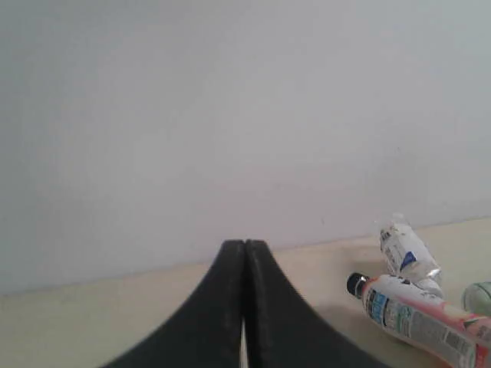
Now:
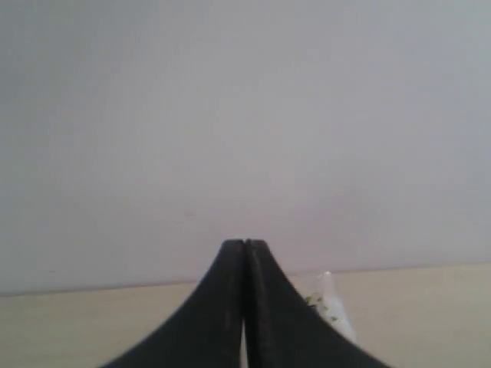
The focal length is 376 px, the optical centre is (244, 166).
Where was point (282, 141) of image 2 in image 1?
[335, 114]
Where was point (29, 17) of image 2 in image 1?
[164, 71]
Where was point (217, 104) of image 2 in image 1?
[281, 97]
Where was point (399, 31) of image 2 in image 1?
[396, 14]
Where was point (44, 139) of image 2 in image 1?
[180, 144]
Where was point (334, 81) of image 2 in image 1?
[360, 61]
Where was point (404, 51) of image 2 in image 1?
[407, 26]
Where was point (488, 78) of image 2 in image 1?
[489, 27]
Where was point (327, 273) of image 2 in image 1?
[413, 224]
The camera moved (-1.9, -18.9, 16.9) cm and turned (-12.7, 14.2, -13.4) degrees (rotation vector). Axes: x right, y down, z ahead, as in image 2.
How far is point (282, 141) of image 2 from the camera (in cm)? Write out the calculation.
In image 1: (335, 114)
Lens distortion: small
With the camera's turn undone = (335, 114) rotated by (12.7, -14.2, 13.4) degrees = (262, 41)
Disparity in y = 41 - 141 = -100 px
Pixels from centre = 41 - 166 = -125 px
Depth = (focal length * move down - pixels from centre * move ahead) / disparity = (376 * (-18.9) - (-125) * 16.9) / (-100) = (-7106.4 - (-2112.5)) / (-100) = -4993.9 / (-100) = 49.9 cm
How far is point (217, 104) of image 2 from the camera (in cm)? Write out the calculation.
In image 1: (281, 97)
Lens distortion: small
With the camera's turn undone = (281, 97) rotated by (12.7, -14.2, 13.4) degrees = (214, 6)
Disparity in y = 6 - 104 = -98 px
Pixels from centre = 6 - 166 = -160 px
Depth = (focal length * move down - pixels from centre * move ahead) / disparity = (376 * (-18.9) - (-160) * 16.9) / (-98) = (-7106.4 - (-2704)) / (-98) = -4402.4 / (-98) = 44.9 cm
